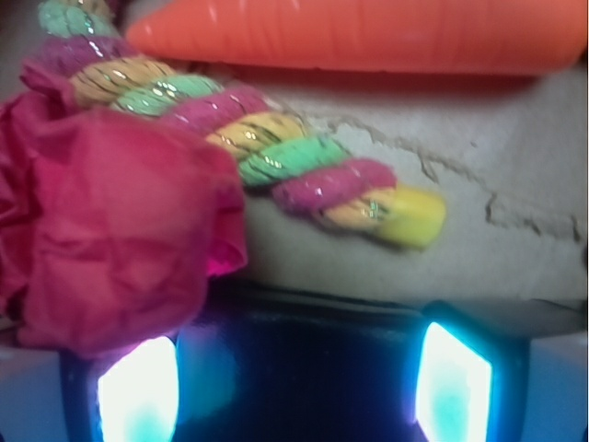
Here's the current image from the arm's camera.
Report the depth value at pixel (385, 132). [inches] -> 2.7 in
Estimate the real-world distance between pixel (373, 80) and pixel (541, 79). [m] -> 0.040 m
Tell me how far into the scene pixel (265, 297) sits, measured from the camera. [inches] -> 2.6 in
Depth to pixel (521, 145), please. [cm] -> 6.5 cm
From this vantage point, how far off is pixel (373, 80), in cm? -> 6.8 cm
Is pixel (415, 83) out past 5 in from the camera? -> No
